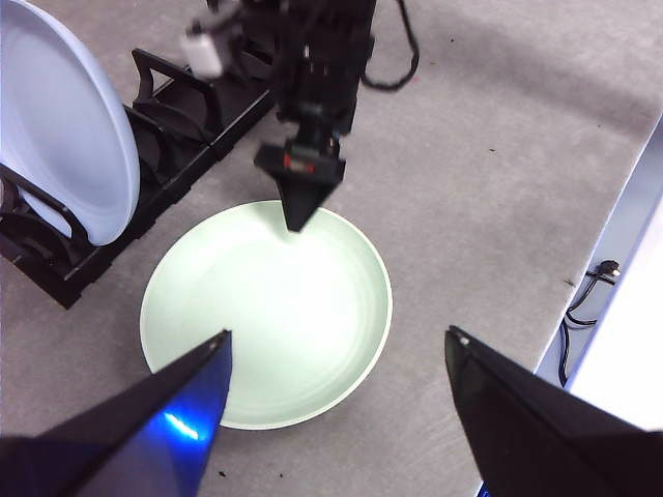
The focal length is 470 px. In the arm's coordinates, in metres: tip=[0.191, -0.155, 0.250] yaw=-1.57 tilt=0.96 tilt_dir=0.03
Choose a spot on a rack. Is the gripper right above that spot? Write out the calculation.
Rack: pixel (190, 121)
Going straight down, the gripper lands at: (358, 482)
Offset right in the picture ≈ -0.164 m
Offset up in the picture ≈ 0.334 m
Picture right, in the arm's axes = (cos(yaw), sin(yaw)) = (cos(-1.57), sin(-1.57)) = (0.001, -1.000)
Picture up, in the arm's axes = (-sin(yaw), cos(yaw)) = (1.000, 0.001)
Move = offset right × picture right + offset up × picture up = -0.164 × (0.001, -1.000) + 0.334 × (1.000, 0.001) = (0.334, 0.164) m
New position = tip + move = (0.191, -0.155) + (0.334, 0.164) = (0.525, 0.009) m
Distance to move = √(0.334² + 0.164²) = 0.372 m
Lined up (within 0.02 m)? 0.372 ≥ 0.02, so no
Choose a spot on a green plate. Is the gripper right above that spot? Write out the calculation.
Green plate: pixel (303, 299)
Going straight down, the gripper lands at: (358, 482)
Offset right in the picture ≈ -0.043 m
Offset up in the picture ≈ 0.140 m
Picture right, in the arm's axes = (cos(yaw), sin(yaw)) = (cos(-1.57), sin(-1.57)) = (0.001, -1.000)
Picture up, in the arm's axes = (-sin(yaw), cos(yaw)) = (1.000, 0.001)
Move = offset right × picture right + offset up × picture up = -0.043 × (0.001, -1.000) + 0.140 × (1.000, 0.001) = (0.140, 0.043) m
New position = tip + move = (0.191, -0.155) + (0.140, 0.043) = (0.331, -0.112) m
Distance to move = √(0.140² + 0.043²) = 0.146 m
Lined up (within 0.02 m)? 0.146 ≥ 0.02, so no
